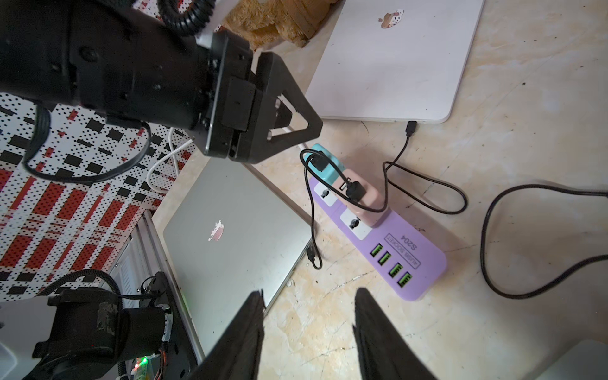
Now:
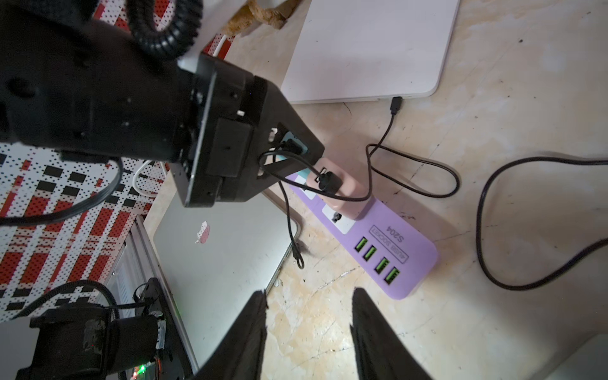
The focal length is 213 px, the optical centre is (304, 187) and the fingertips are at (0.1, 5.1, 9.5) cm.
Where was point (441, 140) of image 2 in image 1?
[451, 163]
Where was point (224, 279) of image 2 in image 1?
[236, 276]
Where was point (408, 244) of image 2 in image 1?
[421, 252]
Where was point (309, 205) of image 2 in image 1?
[327, 212]
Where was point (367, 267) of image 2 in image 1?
[382, 271]
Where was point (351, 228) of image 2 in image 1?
[368, 235]
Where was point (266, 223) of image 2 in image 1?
[283, 225]
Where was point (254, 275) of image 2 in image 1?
[268, 274]
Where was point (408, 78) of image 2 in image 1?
[423, 105]
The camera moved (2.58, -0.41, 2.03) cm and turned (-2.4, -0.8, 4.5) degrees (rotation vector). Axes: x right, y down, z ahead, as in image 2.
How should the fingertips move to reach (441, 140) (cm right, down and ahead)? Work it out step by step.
Same point in image 1: (451, 163)
Lens distortion: small
Corrected for the turn = (451, 163) rotated by (2.4, 0.8, -4.5) degrees = (454, 142)
Shift in x = 454 - 441 = 13 px
Pixels from centre = 454 - 304 = 150 px
Depth = (focal length * move right - pixels from centre * move ahead) / shift = (213 * 2.58 - 150 * 2.03) / 13 = (549.54 - 304.5) / 13 = 245.04 / 13 = 18.8 cm
Right of the camera ≈ 12.0 cm
Down from the camera ≈ -3.9 cm
Offset = (right, down, depth) - fingertips = (12.0, -3.9, 18.8) - (0.1, 5.1, 9.5) = (11.9, -9.0, 9.3) cm
Is that point where the fingertips would close? no
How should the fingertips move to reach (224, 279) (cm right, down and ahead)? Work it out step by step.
Same point in image 1: (236, 276)
Lens distortion: small
Corrected for the turn = (236, 276) rotated by (2.4, 0.8, -4.5) degrees = (247, 270)
Shift in x = 247 - 224 = 23 px
Pixels from centre = 247 - 304 = -57 px
Depth = (focal length * move right - pixels from centre * move ahead) / shift = (213 * 2.58 - (-57) * 2.03) / 23 = (549.54 - (-115.71)) / 23 = 665.25 / 23 = 28.9 cm
Right of the camera ≈ -11.1 cm
Down from the camera ≈ 11.7 cm
Offset = (right, down, depth) - fingertips = (-11.1, 11.7, 28.9) - (0.1, 5.1, 9.5) = (-11.2, 6.6, 19.4) cm
Is that point where the fingertips would close? no
